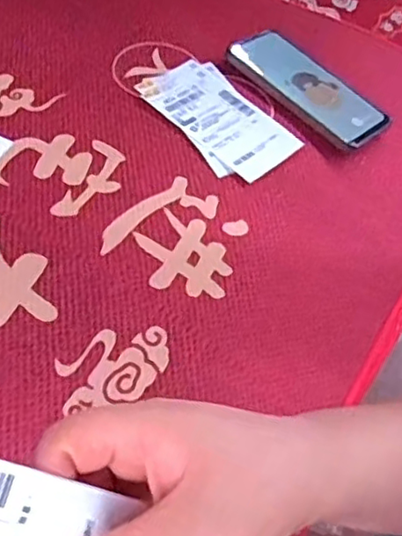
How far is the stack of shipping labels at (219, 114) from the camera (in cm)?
55.6
